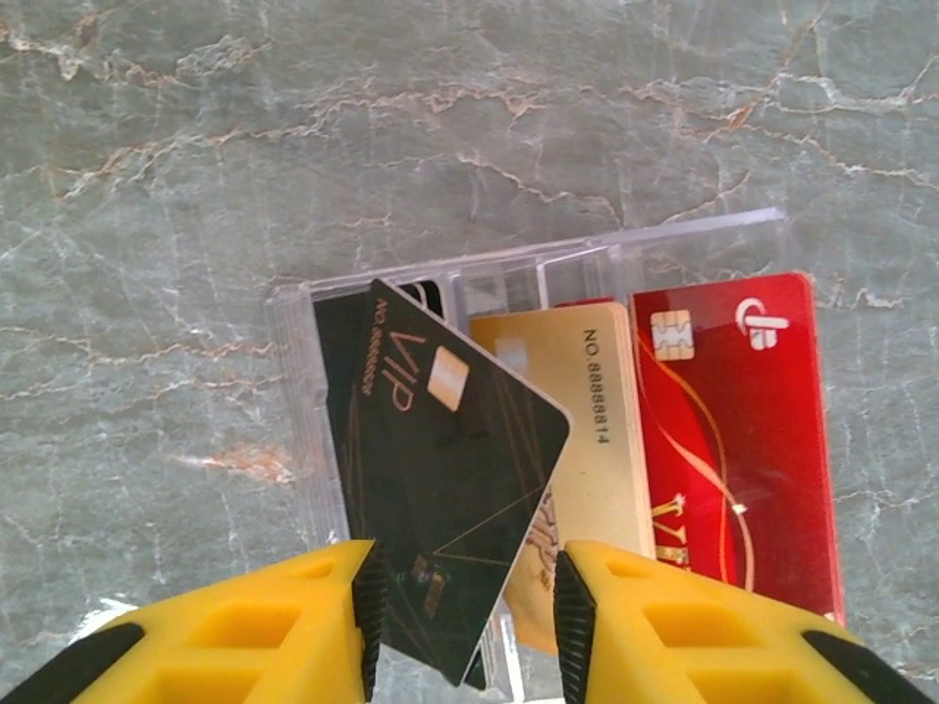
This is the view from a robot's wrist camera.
**Question:** Which horizontal direction in the camera image points from the red card at (735, 439) toward the black VIP card at (440, 500): left or right?
**Answer:** left

**Question:** Because of the red card at (735, 439), which side of the frame is the risky lane, left or right?
**Answer:** right

**Question:** From the camera's view, a person staring at the black VIP card at (440, 500) hears 'look at the gold card at (593, 424)'. Which way do they turn, left or right?
**Answer:** right

